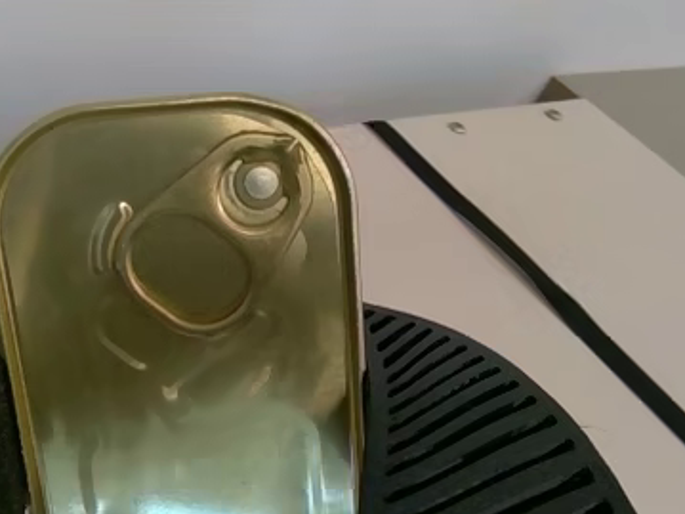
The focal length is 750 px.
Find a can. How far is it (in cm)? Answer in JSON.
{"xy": [168, 239], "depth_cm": 10.6}
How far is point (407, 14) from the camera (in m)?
0.579
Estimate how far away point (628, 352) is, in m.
0.466
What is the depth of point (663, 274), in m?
0.544
